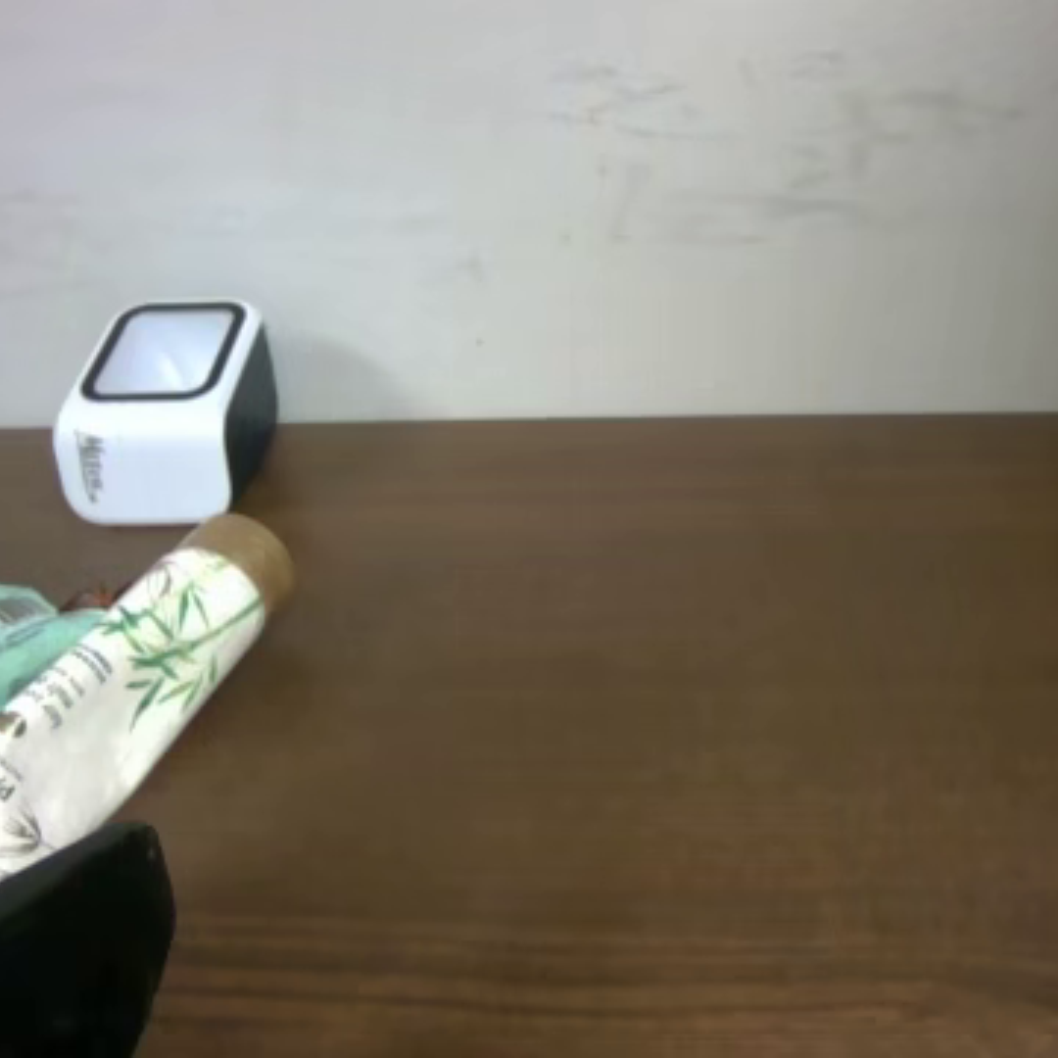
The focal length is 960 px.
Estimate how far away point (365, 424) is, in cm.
63.0
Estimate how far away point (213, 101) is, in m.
0.540
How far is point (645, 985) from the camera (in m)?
0.270
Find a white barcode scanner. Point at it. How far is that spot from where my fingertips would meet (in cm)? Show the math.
Where the fingertips would meet: pixel (630, 875), depth ≈ 9.5 cm
White barcode scanner: pixel (166, 415), depth ≈ 49.2 cm
Ahead = object depth - fingertip depth = 49.2 - 9.5 = 39.7 cm
Right of the fingertips ≈ -24.1 cm
Down from the fingertips ≈ -9.2 cm
Total distance = sqrt(ahead^2 + right^2 + down^2) = sqrt(39.7^2 + (-24.1)^2 + (-9.2)^2) = 47.3 cm
